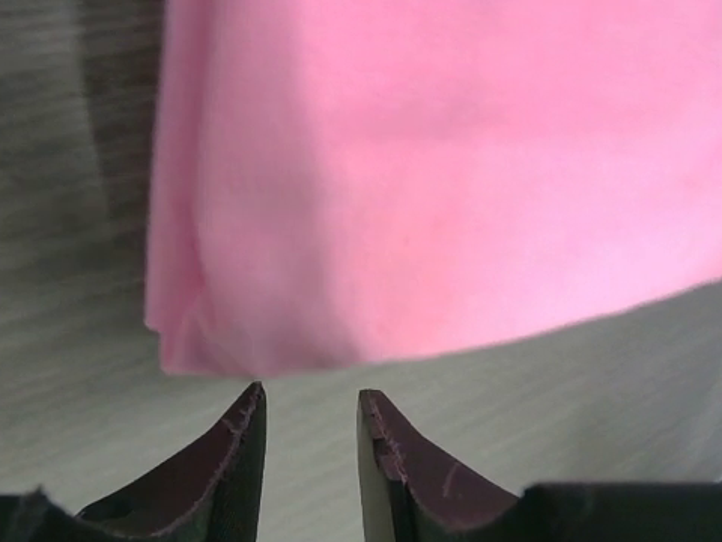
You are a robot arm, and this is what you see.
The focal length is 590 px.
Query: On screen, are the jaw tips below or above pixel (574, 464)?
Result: The jaw tips appear above pixel (574, 464) in the shot.
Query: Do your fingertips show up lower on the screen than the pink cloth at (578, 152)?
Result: Yes.
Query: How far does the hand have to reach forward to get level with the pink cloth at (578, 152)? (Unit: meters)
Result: Estimated 0.034 m.
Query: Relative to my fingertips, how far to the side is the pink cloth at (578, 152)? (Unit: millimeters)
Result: For the pink cloth at (578, 152): 61 mm to the right.
